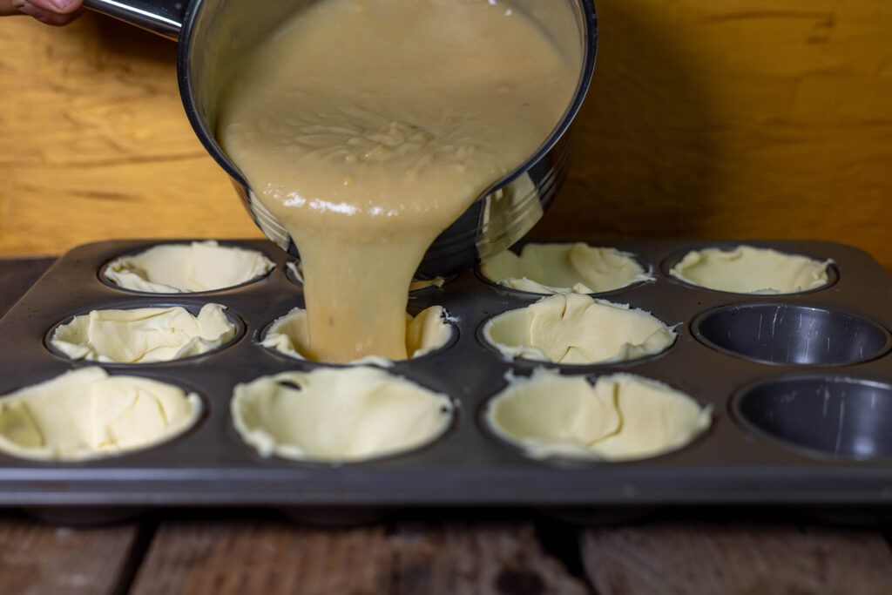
Along the camera's viewing axis, pixel (291, 14) is 510 mm out.
The distance separating pixel (235, 64) and the pastry-lined muffin cup at (592, 416) is roughly 186 mm.
Pixel (634, 432) and pixel (305, 383) are 106 mm apart.
The distance between the camera and the pastry-lined muffin cup at (592, 416) comes out to 439 mm.
Pixel (634, 432) has a depth from the camera of 437 mm.
Comparing pixel (235, 64) with pixel (305, 383), the nearer to the camera is pixel (305, 383).
